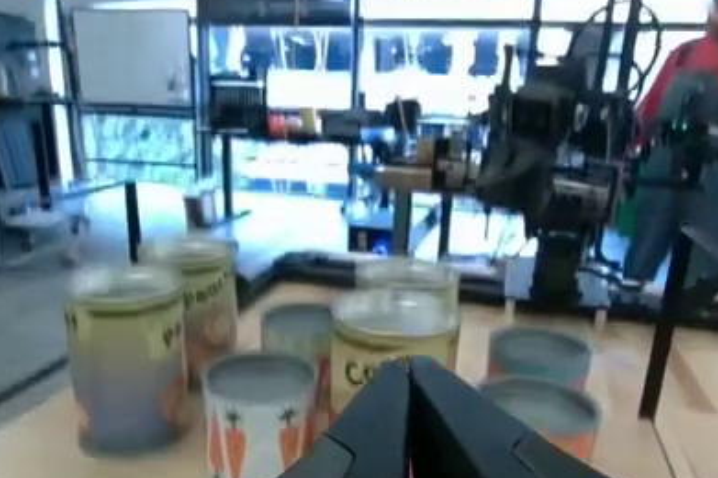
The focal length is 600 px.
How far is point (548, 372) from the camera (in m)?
0.353
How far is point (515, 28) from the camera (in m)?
3.907
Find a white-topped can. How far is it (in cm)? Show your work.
Position in the image: (125, 307)
Edges: (122, 269), (130, 451)
Apparent size = √((130 − 122)² + (451 − 269)²) = 182 px
Real size ≈ 10.5 cm
Distance from the camera = focal length × real size ÷ apparent size = 600 × 10.5 ÷ 182 = 34.6 cm
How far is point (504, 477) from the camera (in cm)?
6.3
